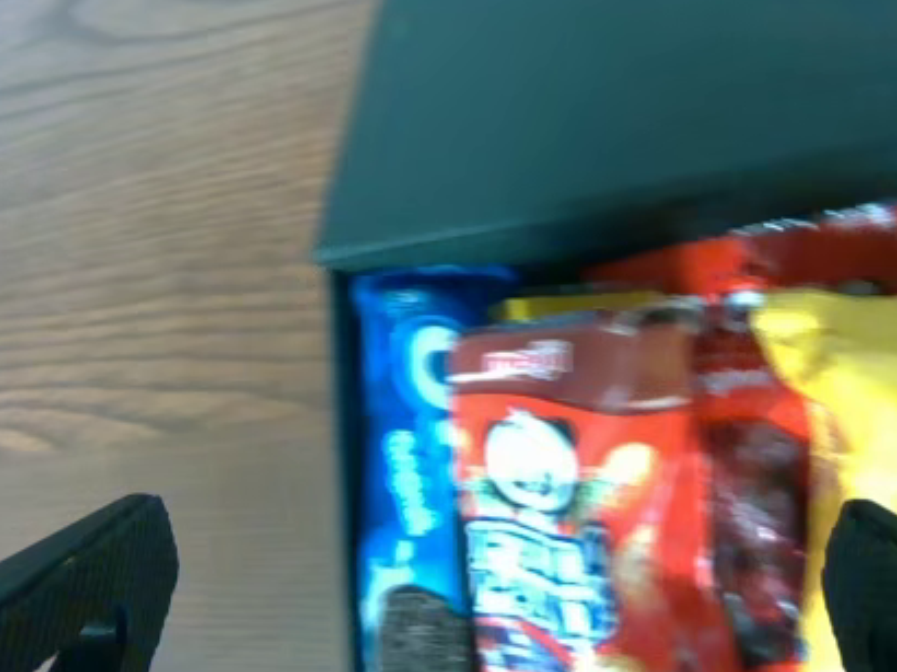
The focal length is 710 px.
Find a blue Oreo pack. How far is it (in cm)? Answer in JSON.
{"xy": [416, 303], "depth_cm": 23.9}
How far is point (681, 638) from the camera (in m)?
0.19
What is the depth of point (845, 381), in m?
0.17
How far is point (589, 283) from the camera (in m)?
0.26
